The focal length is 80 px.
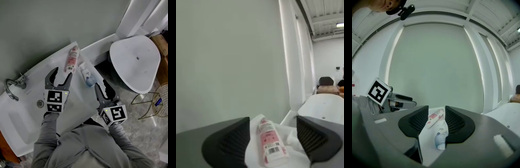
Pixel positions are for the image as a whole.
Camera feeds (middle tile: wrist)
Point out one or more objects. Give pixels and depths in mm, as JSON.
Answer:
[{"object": "pink-and-white bottle", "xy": [271, 143], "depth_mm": 213}]

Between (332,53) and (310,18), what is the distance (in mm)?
2237

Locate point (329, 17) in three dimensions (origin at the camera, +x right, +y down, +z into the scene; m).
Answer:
(2.221, -2.205, 1.449)

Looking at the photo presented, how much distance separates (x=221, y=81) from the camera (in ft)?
1.288

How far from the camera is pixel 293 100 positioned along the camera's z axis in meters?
1.085

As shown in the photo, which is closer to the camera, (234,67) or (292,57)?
(234,67)

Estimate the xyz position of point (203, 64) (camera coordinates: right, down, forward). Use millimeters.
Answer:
(-261, -81, 324)

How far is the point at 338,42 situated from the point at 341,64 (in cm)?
105.1

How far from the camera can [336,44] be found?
7.943 feet

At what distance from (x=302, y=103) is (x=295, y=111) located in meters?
0.149

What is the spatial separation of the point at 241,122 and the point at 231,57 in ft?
1.389

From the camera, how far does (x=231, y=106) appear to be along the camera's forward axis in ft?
1.418

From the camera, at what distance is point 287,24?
0.946 meters

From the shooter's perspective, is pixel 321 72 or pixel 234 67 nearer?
pixel 234 67

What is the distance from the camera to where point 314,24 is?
1936mm

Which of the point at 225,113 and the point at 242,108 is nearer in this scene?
the point at 225,113

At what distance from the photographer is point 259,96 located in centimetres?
60.1

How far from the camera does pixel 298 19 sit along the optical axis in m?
1.599
